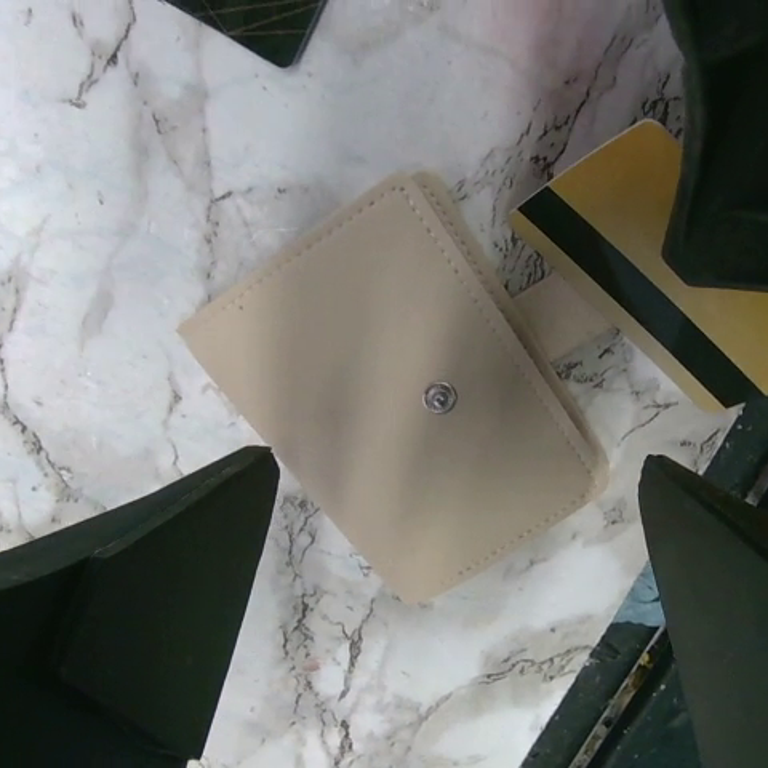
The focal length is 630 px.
How far does the TCP still need to travel forward to reach the level of the gold card at (727, 344) in centimeters? Digits only.
3.2
Please estimate how far the card holder at (375, 352) lies ahead of the gripper tips along its pointing axis. Give it in centimeters. Digits only.
3.0
So is the gold card at (727, 344) left of the fingers, or right of them?
right
